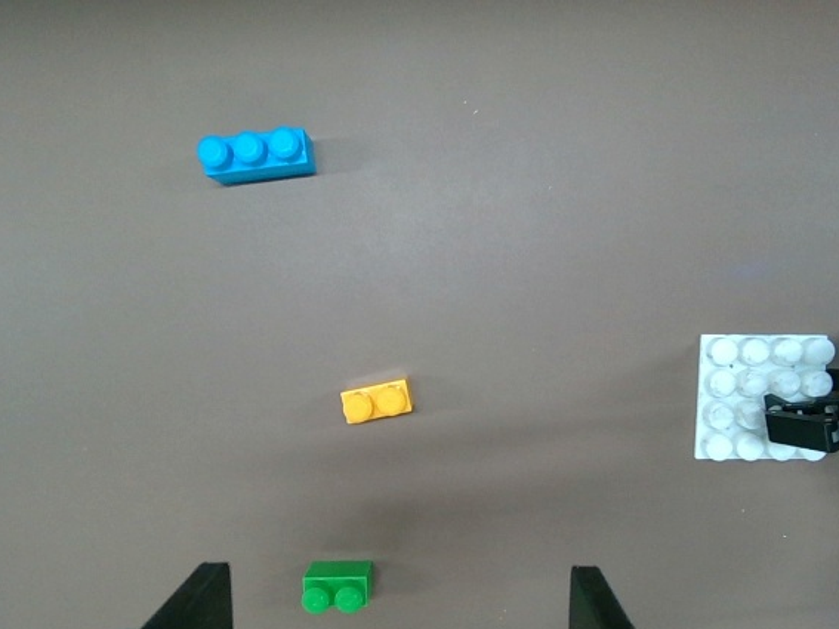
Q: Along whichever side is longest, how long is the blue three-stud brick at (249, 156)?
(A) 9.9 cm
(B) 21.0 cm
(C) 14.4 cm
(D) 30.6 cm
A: A
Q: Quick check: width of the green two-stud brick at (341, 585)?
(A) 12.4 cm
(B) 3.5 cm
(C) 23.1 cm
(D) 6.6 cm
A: D
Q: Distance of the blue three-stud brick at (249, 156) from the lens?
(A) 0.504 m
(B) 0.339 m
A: A
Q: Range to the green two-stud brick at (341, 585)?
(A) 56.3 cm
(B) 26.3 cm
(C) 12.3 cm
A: A
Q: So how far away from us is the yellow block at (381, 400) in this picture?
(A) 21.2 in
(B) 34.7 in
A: A
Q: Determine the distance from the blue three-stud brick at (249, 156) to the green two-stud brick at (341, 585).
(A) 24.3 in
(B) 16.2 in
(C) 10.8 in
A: B
